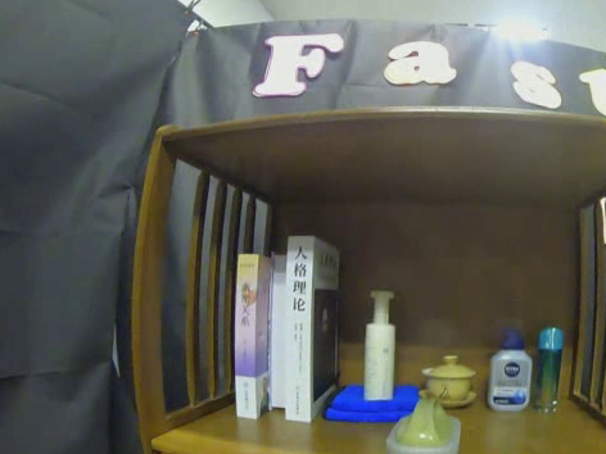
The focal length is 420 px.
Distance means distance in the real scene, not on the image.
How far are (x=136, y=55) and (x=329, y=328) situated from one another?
1.223 metres

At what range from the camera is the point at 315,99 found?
4.391ft

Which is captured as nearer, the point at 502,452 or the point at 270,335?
the point at 502,452

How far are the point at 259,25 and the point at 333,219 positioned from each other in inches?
48.71

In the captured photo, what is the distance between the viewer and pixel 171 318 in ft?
3.222

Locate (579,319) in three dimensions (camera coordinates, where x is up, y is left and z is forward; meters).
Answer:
(-0.150, -0.416, 0.523)

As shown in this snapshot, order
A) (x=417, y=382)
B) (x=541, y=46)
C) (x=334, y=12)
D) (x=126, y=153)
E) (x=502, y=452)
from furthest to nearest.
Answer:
(x=334, y=12) → (x=541, y=46) → (x=126, y=153) → (x=417, y=382) → (x=502, y=452)

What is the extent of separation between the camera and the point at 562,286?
572mm

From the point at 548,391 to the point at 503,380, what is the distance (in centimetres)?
7.2

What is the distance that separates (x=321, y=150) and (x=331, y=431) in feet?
1.220

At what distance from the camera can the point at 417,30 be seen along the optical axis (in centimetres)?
140.6

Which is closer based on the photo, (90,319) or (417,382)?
(417,382)

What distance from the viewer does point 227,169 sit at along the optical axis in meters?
0.561

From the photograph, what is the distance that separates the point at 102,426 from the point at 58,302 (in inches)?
13.69

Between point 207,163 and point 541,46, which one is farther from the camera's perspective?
point 541,46

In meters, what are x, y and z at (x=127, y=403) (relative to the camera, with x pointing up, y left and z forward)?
(-0.464, 0.469, 0.909)

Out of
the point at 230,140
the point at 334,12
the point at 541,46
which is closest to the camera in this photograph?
the point at 230,140

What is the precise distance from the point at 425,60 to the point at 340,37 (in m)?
0.332

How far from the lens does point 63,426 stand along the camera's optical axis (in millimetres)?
745

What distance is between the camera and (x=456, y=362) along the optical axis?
0.598 m

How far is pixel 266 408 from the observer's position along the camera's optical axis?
51.1 centimetres

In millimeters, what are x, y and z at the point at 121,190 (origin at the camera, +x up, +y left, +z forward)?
(137, 513, 1105)

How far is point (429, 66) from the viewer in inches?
52.18
